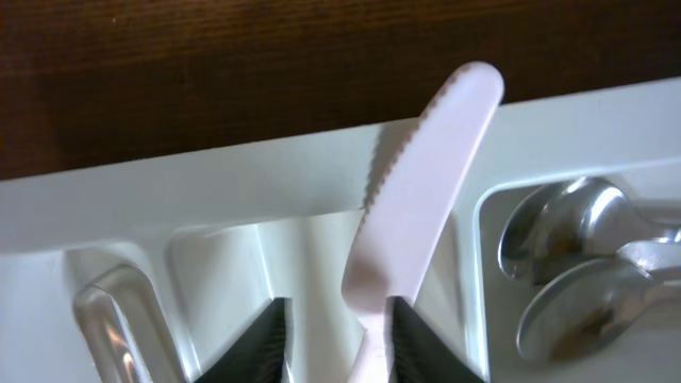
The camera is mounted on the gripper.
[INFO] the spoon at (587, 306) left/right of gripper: right
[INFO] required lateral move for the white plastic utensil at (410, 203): right
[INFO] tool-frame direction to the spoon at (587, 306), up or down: down
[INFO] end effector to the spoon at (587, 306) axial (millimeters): 27
